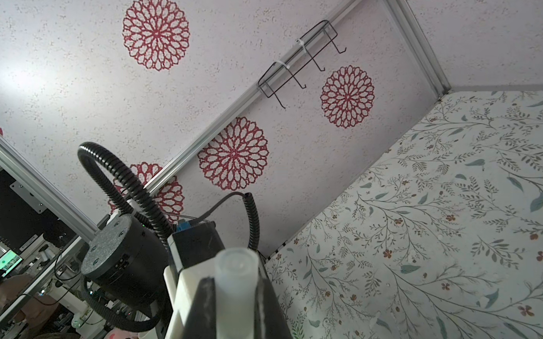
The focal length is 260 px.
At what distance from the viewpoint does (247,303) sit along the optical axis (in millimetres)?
89

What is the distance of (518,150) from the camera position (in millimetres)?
548

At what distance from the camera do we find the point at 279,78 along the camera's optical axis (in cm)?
69.5

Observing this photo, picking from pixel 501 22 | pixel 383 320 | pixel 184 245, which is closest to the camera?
pixel 184 245

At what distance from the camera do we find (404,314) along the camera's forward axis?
1.537 feet

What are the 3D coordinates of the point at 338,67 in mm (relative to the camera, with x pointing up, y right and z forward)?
(279, 188, 764)

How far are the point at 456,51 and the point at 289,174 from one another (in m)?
0.538

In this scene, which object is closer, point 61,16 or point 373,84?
point 61,16

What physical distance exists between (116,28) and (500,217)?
860mm

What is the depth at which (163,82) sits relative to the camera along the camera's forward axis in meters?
0.638

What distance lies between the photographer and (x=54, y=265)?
72.1 cm

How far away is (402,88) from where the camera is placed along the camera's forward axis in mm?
841

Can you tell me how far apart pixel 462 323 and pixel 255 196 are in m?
0.504

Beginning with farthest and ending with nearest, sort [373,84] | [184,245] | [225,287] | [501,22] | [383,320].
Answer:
[373,84] → [501,22] → [383,320] → [184,245] → [225,287]

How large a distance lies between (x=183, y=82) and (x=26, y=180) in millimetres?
466

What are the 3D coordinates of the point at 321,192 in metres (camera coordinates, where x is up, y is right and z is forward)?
(-0.063, 0.149, 0.853)

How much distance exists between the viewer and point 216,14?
63.2cm

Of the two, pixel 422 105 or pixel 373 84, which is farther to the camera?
pixel 422 105

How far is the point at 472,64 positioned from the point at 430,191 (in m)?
0.377

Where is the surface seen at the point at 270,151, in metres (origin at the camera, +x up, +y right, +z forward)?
(0.054, -0.007, 0.772)

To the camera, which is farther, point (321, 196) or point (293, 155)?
point (321, 196)

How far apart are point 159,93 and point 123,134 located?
141mm
